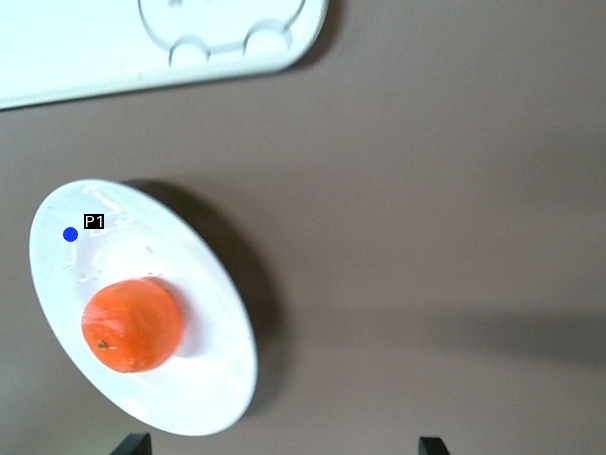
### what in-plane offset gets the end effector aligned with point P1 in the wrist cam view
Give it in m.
Left 0.182m and up 0.075m.

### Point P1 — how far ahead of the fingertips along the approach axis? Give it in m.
Roughly 0.201m.

